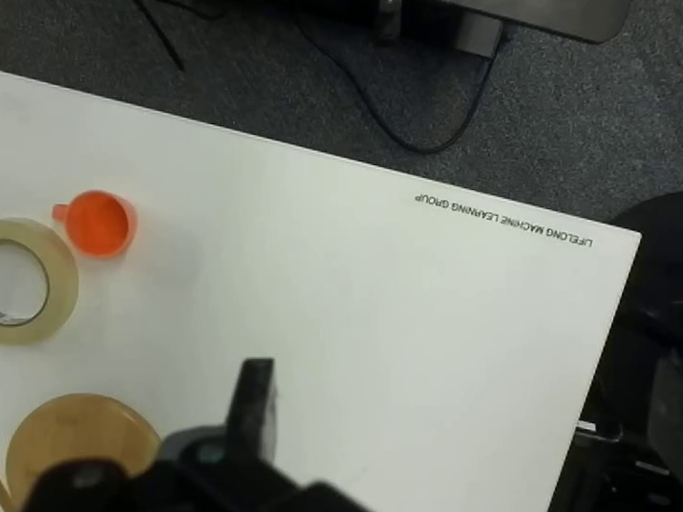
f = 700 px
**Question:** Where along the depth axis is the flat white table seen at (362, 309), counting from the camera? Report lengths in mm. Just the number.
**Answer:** 636

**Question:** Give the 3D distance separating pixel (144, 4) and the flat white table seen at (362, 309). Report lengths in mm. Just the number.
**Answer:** 982

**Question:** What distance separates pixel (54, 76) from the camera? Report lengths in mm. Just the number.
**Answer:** 1397

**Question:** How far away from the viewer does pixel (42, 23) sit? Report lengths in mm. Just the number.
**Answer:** 1385

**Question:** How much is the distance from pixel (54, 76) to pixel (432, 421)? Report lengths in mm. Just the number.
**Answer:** 1117

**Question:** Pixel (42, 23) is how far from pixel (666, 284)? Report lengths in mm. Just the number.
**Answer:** 1241

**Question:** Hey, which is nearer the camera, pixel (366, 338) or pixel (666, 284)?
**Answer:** pixel (366, 338)

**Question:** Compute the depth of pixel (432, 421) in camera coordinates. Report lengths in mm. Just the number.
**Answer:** 647

